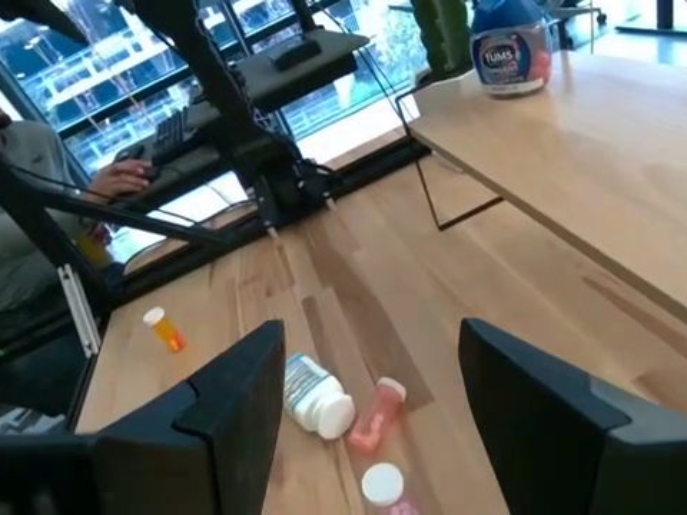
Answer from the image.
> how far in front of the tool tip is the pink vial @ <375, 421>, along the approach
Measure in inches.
9.1in
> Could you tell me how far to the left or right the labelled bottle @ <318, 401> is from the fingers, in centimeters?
Left by 2.6cm
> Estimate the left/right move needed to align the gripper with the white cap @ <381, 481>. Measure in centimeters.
Right by 1.8cm
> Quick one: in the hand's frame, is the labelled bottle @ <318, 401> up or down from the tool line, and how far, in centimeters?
Down by 20.1cm
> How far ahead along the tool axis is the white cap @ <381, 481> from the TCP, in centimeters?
13.2cm
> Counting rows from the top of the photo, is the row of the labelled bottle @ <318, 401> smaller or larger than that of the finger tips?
Larger
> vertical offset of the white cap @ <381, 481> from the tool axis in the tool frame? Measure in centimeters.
Down by 18.2cm
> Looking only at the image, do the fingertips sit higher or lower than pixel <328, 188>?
Lower
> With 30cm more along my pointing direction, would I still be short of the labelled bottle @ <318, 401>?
No
